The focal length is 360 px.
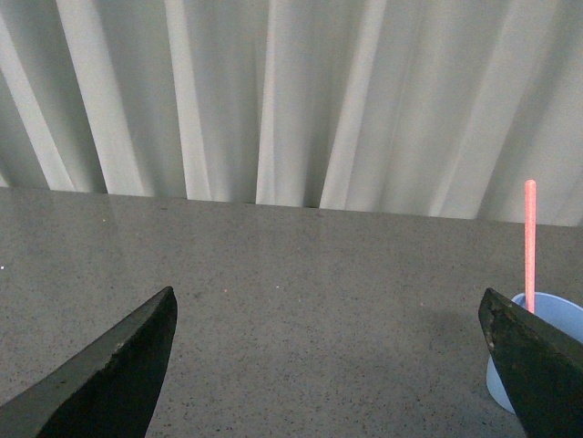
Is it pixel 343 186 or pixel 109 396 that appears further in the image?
pixel 343 186

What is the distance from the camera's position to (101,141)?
63.1 centimetres

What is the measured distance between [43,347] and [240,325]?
8.60 inches

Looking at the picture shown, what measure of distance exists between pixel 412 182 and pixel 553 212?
0.257 metres

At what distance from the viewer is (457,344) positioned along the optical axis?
0.420m

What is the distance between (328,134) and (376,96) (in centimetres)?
10.3

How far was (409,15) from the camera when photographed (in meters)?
0.493

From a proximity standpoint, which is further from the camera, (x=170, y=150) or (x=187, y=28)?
(x=170, y=150)

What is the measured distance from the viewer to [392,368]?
0.390 metres

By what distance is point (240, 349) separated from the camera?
1.330ft

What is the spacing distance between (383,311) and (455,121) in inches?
13.23

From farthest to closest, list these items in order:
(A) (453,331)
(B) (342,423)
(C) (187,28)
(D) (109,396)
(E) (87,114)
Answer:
1. (E) (87,114)
2. (C) (187,28)
3. (A) (453,331)
4. (B) (342,423)
5. (D) (109,396)

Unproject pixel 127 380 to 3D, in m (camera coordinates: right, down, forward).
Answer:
(-0.034, 0.032, 0.075)

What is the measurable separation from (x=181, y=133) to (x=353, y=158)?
0.955 ft

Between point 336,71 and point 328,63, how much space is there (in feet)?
0.058

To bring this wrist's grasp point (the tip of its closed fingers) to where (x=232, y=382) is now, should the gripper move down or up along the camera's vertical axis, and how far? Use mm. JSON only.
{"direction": "down", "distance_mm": 140}

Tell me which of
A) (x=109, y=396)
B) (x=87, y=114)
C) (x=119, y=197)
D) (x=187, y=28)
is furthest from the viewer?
(x=119, y=197)

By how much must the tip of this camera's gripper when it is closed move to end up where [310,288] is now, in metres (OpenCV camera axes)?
(0.017, 0.065, 0.392)

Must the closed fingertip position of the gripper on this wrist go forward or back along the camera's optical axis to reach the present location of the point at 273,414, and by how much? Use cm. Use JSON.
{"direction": "forward", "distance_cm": 24.2}

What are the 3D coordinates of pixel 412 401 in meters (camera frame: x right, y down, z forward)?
(0.121, 0.175, 0.360)

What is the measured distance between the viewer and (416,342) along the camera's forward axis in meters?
0.421

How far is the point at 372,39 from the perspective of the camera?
49.7 cm

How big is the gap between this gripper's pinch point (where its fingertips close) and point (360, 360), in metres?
0.329

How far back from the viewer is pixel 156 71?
1.895ft

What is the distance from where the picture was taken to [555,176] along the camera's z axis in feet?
1.991

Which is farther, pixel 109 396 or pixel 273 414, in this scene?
pixel 273 414

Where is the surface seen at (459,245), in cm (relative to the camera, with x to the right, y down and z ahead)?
(27.4, 3.5, 58.8)
